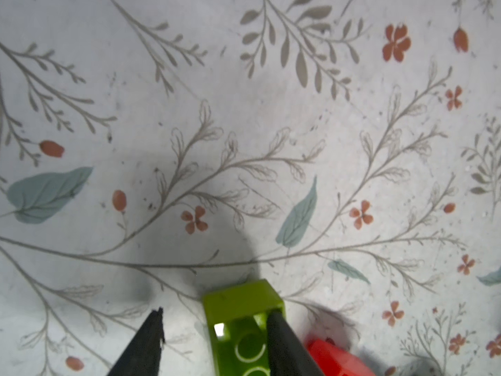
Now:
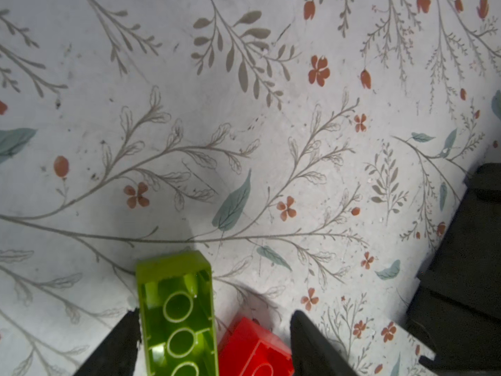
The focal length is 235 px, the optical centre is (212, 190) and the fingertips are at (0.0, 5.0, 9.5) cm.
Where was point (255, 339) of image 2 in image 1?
[336, 369]
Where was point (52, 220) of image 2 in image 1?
[116, 254]
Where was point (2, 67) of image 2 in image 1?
[55, 110]
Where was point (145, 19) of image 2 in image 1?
[187, 27]
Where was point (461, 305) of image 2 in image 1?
out of view
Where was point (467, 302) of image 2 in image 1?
out of view
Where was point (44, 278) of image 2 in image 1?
[115, 309]
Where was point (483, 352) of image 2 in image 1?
out of view
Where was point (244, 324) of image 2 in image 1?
[320, 349]
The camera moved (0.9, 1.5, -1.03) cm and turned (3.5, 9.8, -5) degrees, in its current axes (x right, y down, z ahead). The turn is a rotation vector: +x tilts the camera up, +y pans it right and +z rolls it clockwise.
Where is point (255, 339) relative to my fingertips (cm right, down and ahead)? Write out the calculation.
Same point in image 1: (336, 369)
Lens distortion: small
With the camera's turn undone = (336, 369) rotated by (-3.5, -9.8, 5) degrees = (277, 388)
Shift in y = 388 - 339 = 49 px
Pixels from centre = 388 - 190 = 198 px
Depth = (focal length × move down - pixels from centre × move ahead) / shift = (235 × 1.5 - 198 × (-1.03)) / 49 = (352.5 - (-203.94)) / 49 = 556.44 / 49 = 11.4 cm
Right of the camera ≈ 2.0 cm
Down from the camera ≈ 6.8 cm
Offset = (right, down, depth) - fingertips = (2.0, 6.8, 11.4) - (0.0, 5.0, 9.5) = (2.0, 1.8, 1.9) cm
Would closing now pinch that exact spot? no
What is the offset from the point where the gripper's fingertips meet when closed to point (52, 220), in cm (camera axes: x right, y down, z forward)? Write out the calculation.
Same point in image 1: (116, 254)
Lens distortion: small
With the camera's turn undone = (116, 254) rotated by (-3.5, -9.8, 5) degrees = (56, 265)
Shift in y = 265 - 220 = 45 px
Pixels from centre = 265 - 190 = 75 px
Depth = (focal length × move down - pixels from centre × move ahead) / shift = (235 × 1.5 - 75 × (-1.03)) / 45 = (352.5 - (-77.25)) / 45 = 429.75 / 45 = 9.6 cm
Right of the camera = (x - centre x) × depth / focal length = (52 - 212) × 9.6 / 235 = -6.5 cm
Down from the camera = (y - centre y) × depth / focal length = (220 - 190) × 9.6 / 235 = 1.2 cm
Offset = (right, down, depth) - fingertips = (-6.5, 1.2, 9.6) - (0.0, 5.0, 9.5) = (-6.5, -3.8, 0.1) cm
Would closing now pinch that exact spot? no
